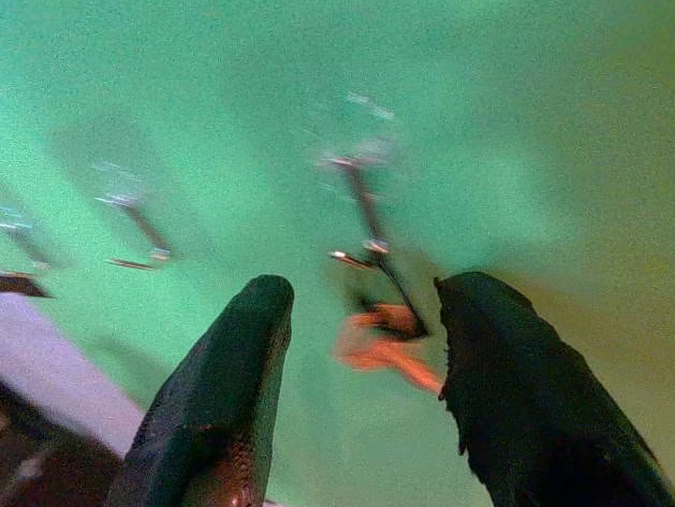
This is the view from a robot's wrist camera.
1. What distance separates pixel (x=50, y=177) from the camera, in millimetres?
Approx. 170 mm
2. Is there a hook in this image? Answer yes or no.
Yes
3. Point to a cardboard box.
I can't answer that: there isn't a cardboard box in the photo.
